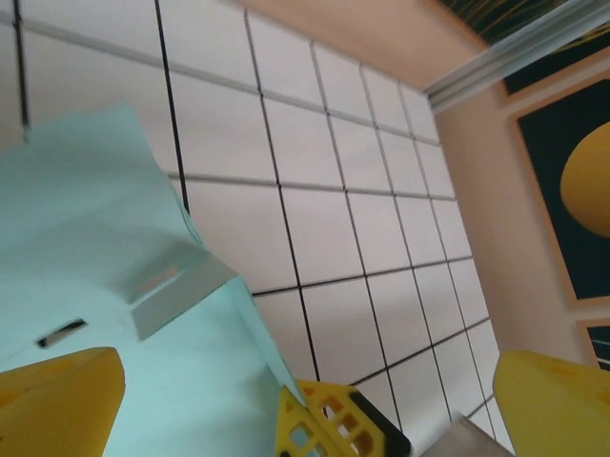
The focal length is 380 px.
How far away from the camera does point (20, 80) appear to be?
23.7cm

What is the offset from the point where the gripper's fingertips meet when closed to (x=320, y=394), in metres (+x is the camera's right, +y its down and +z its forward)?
(0.008, 0.050, 0.100)

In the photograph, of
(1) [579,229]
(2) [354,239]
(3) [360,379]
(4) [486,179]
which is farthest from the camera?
(4) [486,179]

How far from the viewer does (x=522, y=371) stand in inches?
3.29

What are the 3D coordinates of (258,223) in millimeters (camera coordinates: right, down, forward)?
(-39, -7, 336)

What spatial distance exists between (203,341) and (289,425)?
7.8 cm

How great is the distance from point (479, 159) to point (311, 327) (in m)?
0.501

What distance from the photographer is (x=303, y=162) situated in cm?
40.0

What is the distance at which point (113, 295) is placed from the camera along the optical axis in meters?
0.213

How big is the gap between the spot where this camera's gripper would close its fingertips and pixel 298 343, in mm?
245

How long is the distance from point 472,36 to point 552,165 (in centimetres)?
24.0

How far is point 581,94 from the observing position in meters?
0.572

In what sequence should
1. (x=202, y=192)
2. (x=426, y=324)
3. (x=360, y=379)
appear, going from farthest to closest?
(x=426, y=324) > (x=360, y=379) > (x=202, y=192)

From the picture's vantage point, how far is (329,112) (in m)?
0.456

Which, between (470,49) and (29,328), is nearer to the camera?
(29,328)

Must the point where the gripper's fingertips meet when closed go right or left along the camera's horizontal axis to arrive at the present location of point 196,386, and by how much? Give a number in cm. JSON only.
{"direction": "left", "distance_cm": 6.6}

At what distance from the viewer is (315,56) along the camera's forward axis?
0.470 metres

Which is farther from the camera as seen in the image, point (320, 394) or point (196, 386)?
point (196, 386)

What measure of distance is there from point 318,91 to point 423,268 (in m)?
0.266

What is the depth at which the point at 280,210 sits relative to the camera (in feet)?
1.175

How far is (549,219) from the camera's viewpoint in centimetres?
59.9

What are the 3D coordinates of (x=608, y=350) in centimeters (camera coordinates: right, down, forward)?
(44.6, 17.6, 54.5)

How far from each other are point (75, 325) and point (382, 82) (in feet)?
1.719

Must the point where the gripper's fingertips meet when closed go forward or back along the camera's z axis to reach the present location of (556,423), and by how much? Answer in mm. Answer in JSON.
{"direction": "back", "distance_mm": 21}

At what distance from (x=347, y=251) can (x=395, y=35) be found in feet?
1.127

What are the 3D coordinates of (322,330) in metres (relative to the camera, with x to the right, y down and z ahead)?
(0.018, 0.094, 0.353)

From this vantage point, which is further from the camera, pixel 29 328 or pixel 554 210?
pixel 554 210
